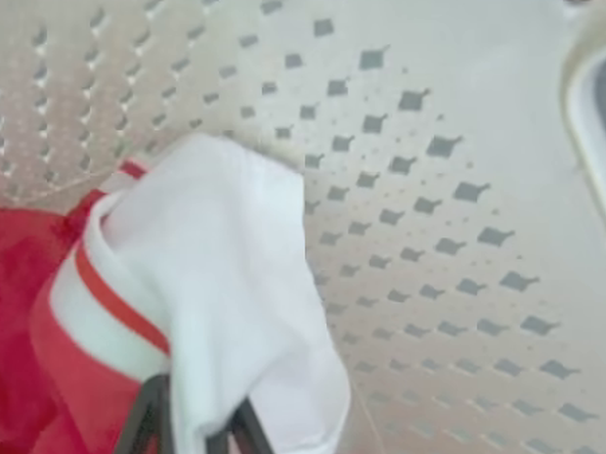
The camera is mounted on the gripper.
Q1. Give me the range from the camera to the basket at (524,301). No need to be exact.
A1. 6 inches

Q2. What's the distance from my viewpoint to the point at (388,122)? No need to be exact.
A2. 6 inches

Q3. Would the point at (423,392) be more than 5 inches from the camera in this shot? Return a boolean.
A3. True

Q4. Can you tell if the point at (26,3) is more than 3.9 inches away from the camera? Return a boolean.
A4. True

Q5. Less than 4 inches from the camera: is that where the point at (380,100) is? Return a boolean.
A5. False

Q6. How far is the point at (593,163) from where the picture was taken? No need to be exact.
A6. 5 inches

